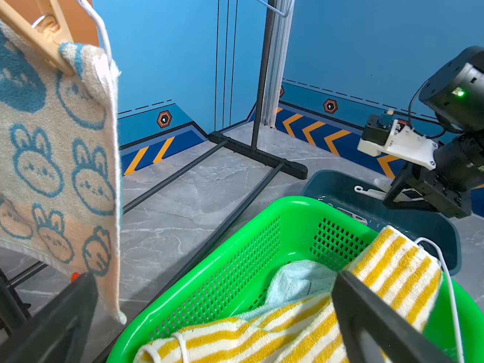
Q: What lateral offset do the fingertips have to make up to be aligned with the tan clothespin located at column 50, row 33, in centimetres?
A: Close to 9 cm to the left.
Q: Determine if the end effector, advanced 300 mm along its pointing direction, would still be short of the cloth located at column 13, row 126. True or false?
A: False.
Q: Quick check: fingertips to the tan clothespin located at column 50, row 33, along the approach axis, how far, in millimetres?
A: Close to 87 mm.
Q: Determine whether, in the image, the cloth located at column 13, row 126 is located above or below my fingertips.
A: The cloth located at column 13, row 126 appears above the fingertips in the image.
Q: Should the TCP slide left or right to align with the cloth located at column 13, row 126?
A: It's left for the cloth located at column 13, row 126.
